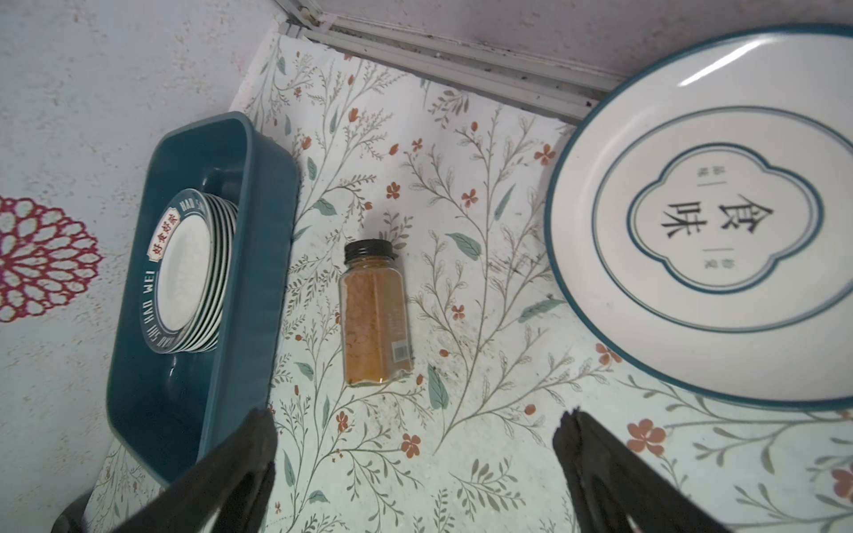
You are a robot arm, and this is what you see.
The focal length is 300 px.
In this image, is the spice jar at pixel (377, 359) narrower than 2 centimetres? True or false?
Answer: false
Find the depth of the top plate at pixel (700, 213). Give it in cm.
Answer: 16.8
